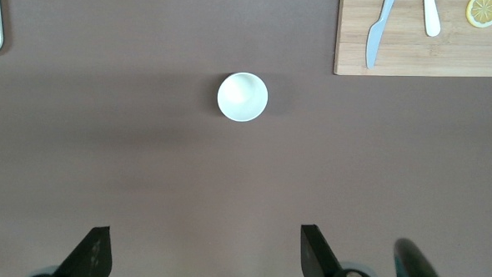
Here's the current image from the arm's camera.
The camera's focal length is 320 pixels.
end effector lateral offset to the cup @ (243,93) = 42 millimetres right.
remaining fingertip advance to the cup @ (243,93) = 405 millimetres.
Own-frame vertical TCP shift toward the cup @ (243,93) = Up.
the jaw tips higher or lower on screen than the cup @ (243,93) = Lower.
